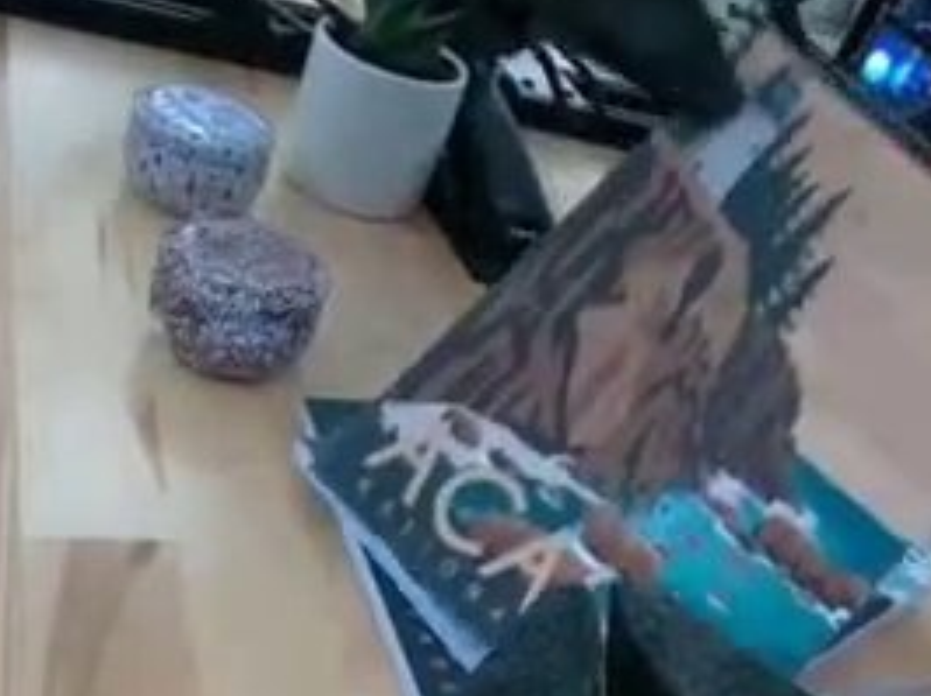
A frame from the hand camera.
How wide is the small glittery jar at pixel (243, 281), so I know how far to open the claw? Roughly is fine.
59 millimetres
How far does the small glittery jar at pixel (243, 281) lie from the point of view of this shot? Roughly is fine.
398 millimetres
